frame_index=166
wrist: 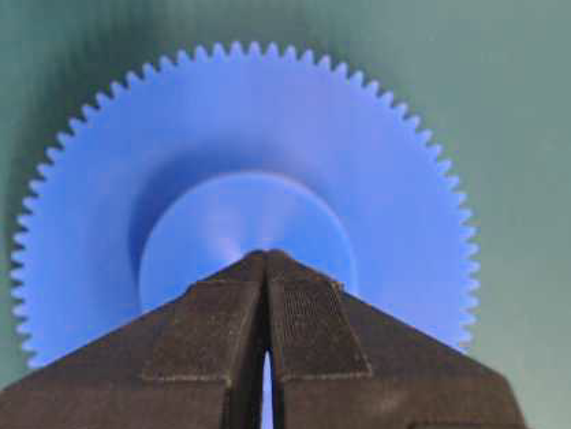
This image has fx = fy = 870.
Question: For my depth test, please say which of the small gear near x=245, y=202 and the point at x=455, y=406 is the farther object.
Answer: the small gear near x=245, y=202

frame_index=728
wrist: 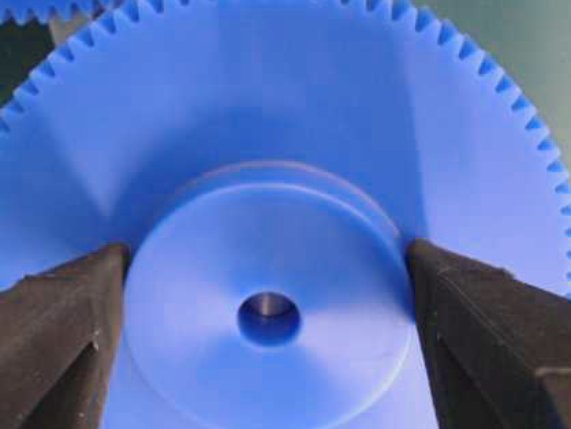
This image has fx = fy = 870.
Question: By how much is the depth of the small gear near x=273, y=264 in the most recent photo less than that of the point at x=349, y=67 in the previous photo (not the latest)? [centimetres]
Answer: 10.3 cm

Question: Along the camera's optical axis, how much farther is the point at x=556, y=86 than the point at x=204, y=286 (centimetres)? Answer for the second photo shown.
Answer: 7.6 cm

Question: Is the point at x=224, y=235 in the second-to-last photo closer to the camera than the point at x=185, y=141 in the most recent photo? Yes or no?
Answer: no

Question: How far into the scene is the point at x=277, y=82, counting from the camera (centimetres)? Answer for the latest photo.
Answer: 15.9 cm

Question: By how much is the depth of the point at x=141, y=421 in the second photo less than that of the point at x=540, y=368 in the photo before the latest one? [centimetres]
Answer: 8.9 cm

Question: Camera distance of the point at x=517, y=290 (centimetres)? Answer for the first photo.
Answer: 26.1 cm

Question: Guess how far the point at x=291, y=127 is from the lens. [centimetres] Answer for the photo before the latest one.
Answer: 24.3 cm

